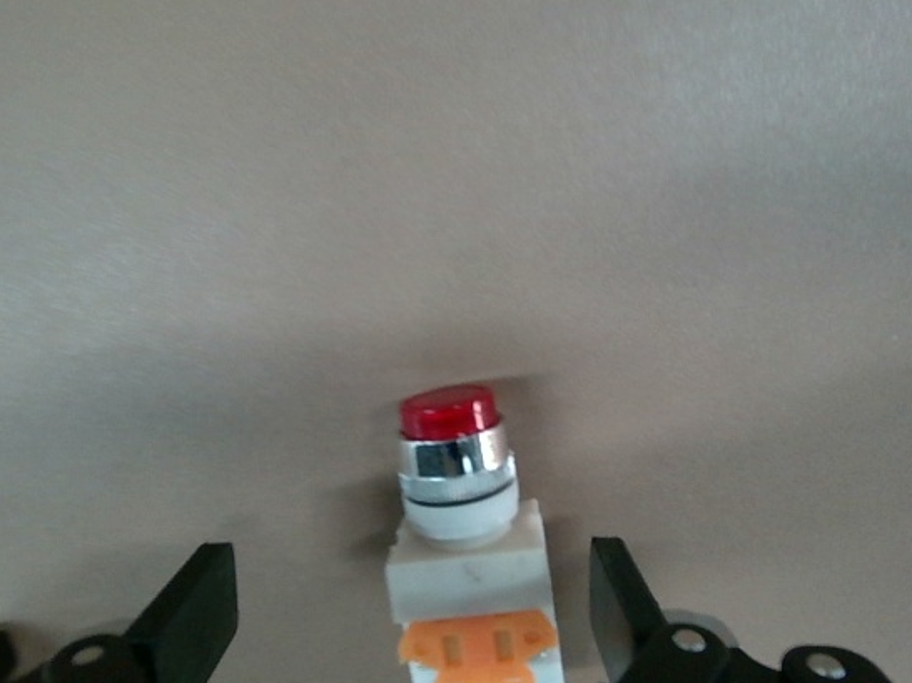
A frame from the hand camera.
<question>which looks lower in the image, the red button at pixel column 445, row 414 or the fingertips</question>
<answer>the fingertips</answer>
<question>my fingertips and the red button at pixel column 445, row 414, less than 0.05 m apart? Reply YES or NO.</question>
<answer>YES</answer>
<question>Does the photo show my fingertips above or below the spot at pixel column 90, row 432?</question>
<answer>below</answer>
